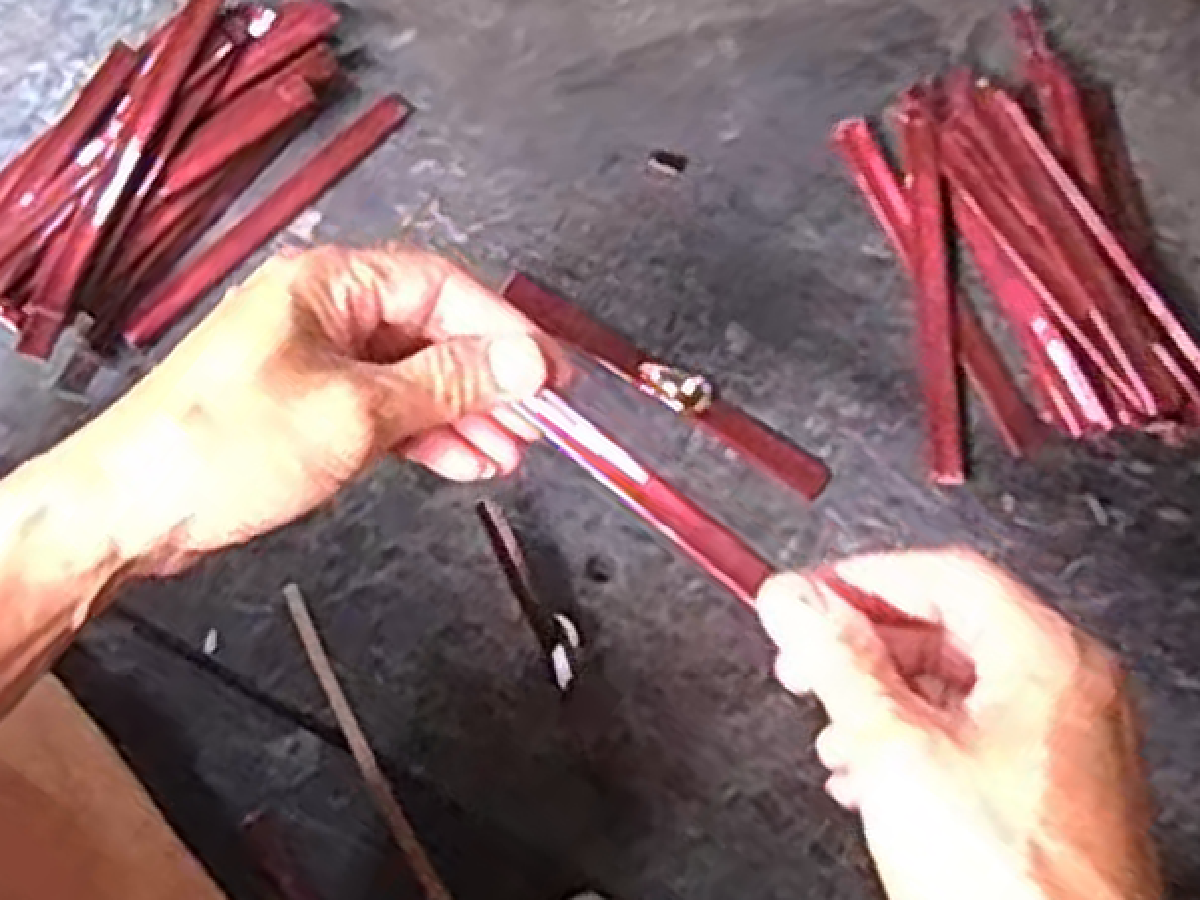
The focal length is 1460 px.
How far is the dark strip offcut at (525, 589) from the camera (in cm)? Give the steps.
Opposite edges: (486, 499), (574, 687)
Actual size: about 7.7 cm
Apparent size = sqrt((574 - 486)^2 + (687 - 499)^2) = 208 px
Depth = focal length * actual size / apparent size = 1460 * 7.7 / 208 = 54.0 cm
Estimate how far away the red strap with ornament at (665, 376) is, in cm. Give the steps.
Opposite edges: (507, 281), (829, 485)
Actual size: about 14.9 cm
Apparent size = sqrt((829 - 507)^2 + (485 - 281)^2) = 381 px
Depth = focal length * actual size / apparent size = 1460 * 14.9 / 381 = 57.1 cm
